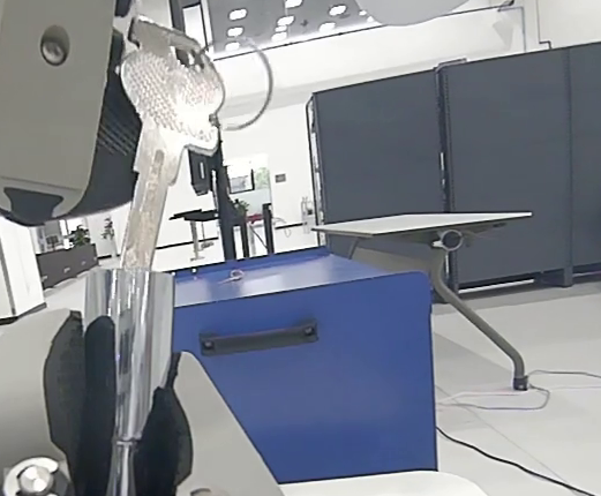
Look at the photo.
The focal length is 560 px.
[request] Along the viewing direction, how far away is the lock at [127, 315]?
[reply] 103 millimetres
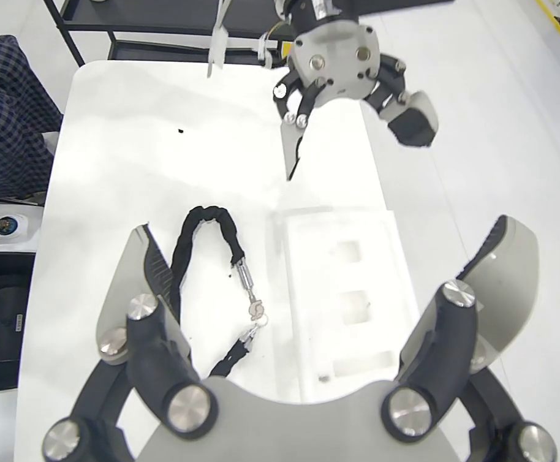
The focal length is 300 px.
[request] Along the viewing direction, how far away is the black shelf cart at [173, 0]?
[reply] 942 millimetres
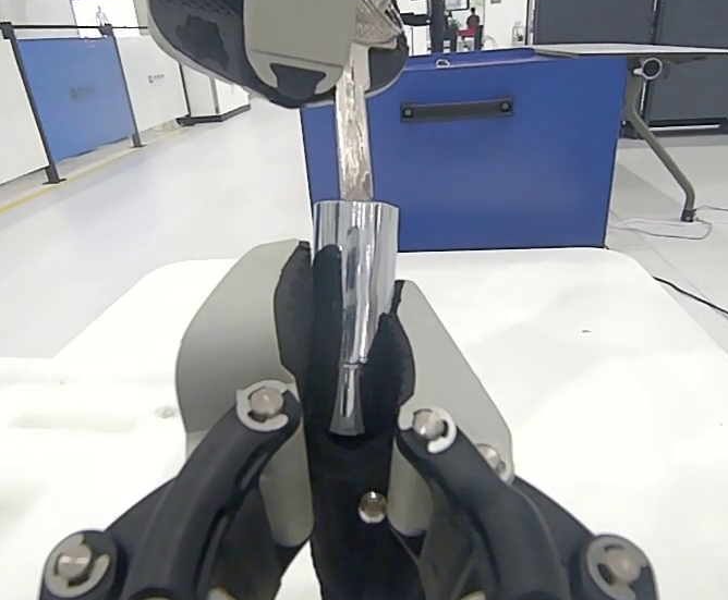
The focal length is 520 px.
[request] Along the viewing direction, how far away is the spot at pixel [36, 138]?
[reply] 3969 millimetres
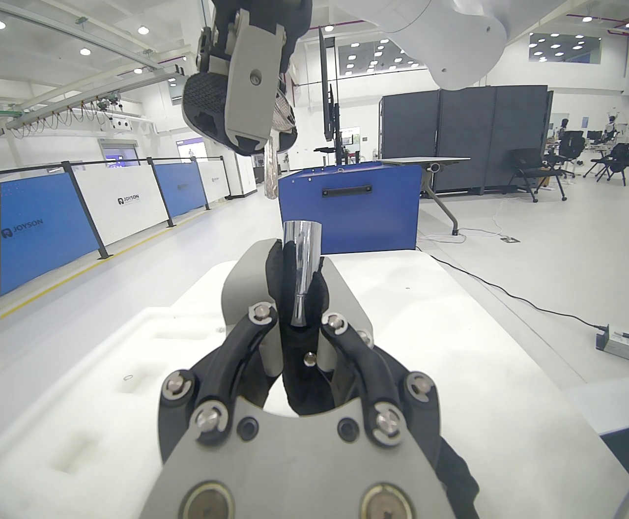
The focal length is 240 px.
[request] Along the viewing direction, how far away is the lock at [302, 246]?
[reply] 110 millimetres
